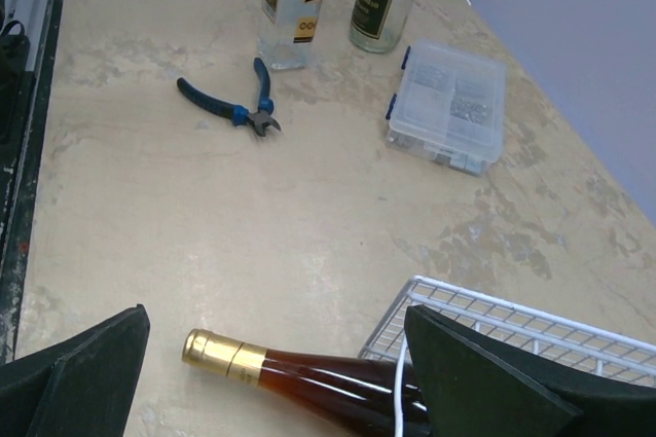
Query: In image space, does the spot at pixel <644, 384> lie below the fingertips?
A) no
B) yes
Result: B
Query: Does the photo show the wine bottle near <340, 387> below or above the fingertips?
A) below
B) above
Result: A
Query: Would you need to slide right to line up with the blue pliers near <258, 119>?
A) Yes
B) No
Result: B
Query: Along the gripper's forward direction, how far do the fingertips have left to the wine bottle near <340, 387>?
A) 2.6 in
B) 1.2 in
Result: A
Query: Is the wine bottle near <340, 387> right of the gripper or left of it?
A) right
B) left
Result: A
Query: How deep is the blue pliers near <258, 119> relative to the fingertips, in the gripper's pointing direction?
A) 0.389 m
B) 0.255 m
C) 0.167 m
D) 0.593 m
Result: A
